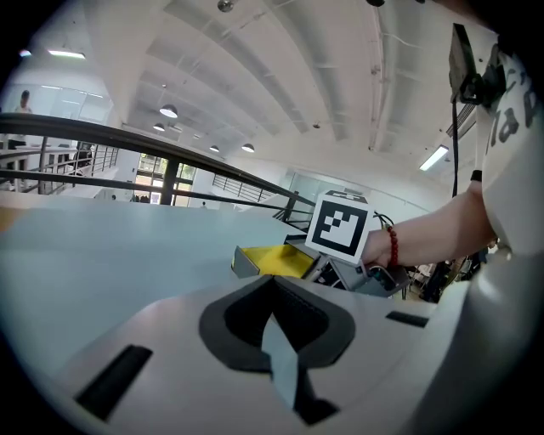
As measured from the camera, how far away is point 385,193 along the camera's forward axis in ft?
11.514

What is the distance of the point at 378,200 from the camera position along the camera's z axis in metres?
3.699

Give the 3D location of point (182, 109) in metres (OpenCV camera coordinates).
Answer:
(-3.231, -3.849, 3.252)

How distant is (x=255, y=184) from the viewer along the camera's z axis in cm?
105.0

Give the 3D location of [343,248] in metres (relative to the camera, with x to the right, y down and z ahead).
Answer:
(0.076, 0.035, 0.124)

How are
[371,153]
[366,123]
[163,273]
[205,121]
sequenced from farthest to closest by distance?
1. [205,121]
2. [371,153]
3. [366,123]
4. [163,273]

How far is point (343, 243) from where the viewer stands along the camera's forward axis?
0.124 m

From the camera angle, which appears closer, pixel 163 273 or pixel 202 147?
pixel 163 273

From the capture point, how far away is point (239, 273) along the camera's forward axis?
0.746ft

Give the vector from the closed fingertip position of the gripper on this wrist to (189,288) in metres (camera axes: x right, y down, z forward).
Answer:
(-0.142, 0.064, 0.060)

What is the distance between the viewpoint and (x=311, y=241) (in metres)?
0.142

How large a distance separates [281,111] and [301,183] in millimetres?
2875

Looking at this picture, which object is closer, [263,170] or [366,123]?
[366,123]

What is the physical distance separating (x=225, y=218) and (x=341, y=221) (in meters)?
0.542

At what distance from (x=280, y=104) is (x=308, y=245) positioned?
4.543 meters

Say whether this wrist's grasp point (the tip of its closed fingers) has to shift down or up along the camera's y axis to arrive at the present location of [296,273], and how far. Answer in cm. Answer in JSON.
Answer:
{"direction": "down", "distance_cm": 9.8}

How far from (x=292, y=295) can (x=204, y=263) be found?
0.235m

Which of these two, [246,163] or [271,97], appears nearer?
[271,97]

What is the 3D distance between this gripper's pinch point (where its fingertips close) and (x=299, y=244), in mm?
280

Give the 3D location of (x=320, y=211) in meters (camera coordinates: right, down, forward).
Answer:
(0.053, -0.004, 0.138)

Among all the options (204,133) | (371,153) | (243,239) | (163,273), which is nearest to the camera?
(163,273)

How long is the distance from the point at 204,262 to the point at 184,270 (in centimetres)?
4.9

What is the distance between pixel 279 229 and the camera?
2.311ft

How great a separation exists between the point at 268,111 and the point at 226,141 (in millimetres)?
3010

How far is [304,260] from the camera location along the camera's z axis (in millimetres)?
371

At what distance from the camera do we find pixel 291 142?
15.991 feet

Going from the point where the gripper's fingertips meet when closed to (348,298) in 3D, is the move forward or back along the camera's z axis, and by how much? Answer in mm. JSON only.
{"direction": "back", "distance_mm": 49}
